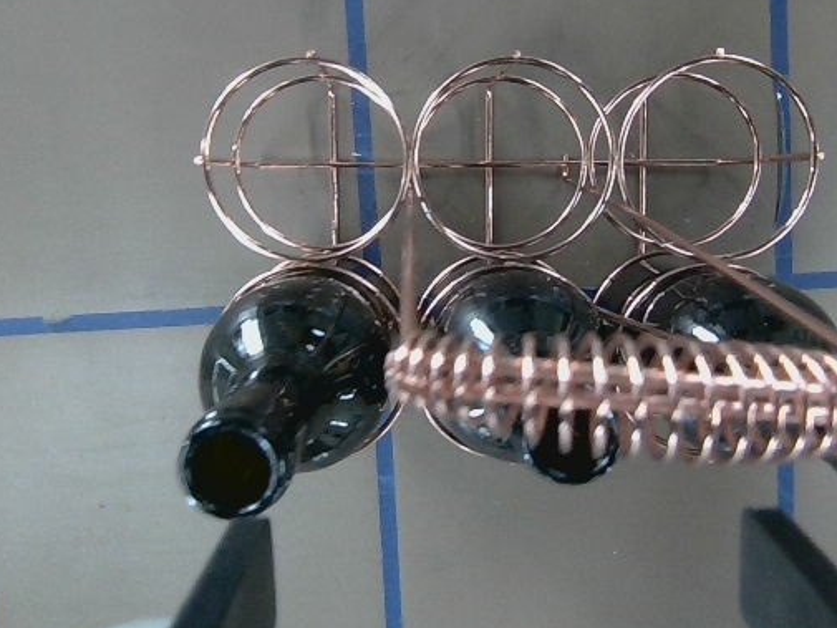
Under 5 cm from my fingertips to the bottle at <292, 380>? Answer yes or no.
no
